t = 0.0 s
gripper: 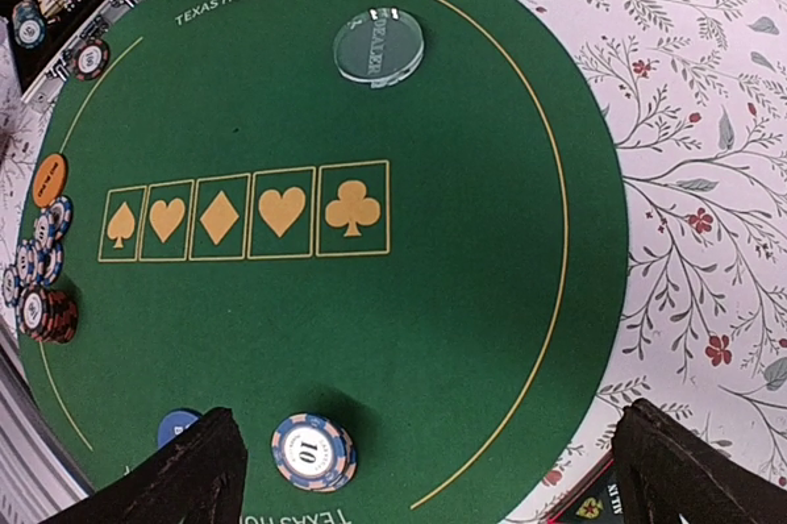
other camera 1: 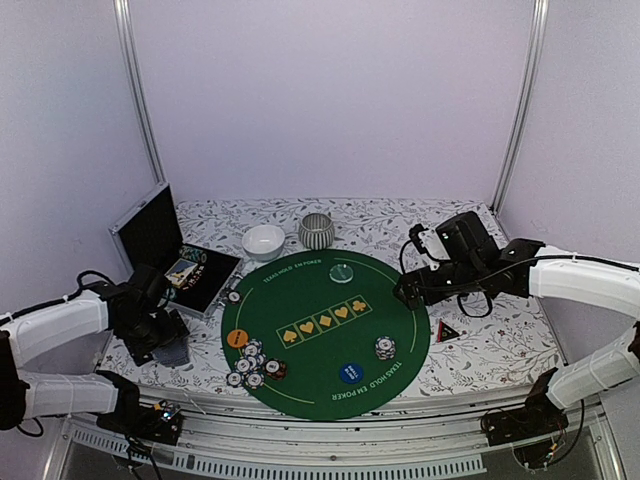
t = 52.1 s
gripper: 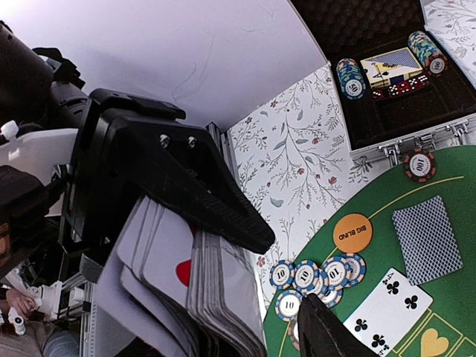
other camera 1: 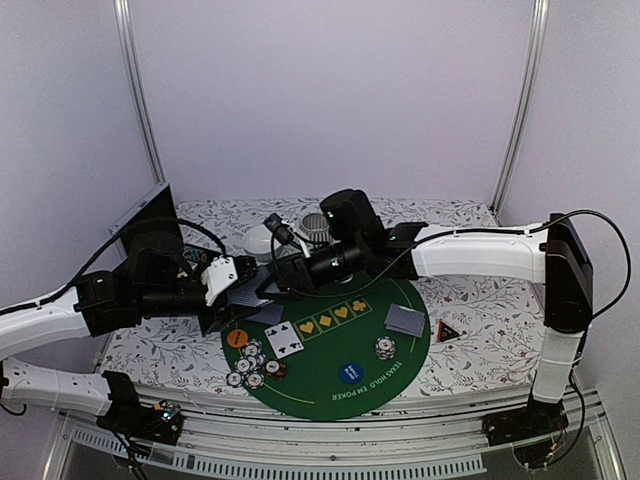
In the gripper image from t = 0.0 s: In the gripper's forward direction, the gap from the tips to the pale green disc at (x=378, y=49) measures 23.2 cm.
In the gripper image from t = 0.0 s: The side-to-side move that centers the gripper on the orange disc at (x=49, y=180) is 32.8 cm to the left.
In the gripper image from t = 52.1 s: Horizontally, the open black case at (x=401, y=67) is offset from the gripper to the right.
